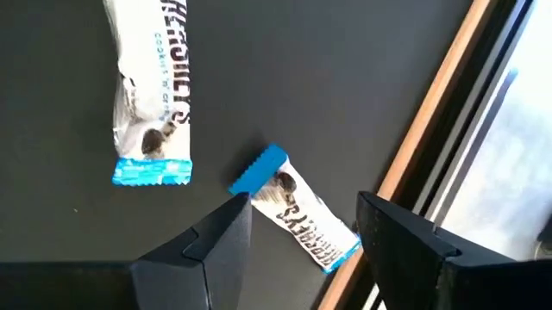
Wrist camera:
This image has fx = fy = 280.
Estimate the left/right move needed to align the gripper with the blue-and-white candy wrapper @ (x=286, y=201). Report lengths in millimeters.
Answer:
It comes to 8 mm to the left.
How much does the wrist need to advance for the fingertips to be even with the blue-and-white candy wrapper @ (x=286, y=201) (millimeters)?
Answer:
Close to 31 mm.
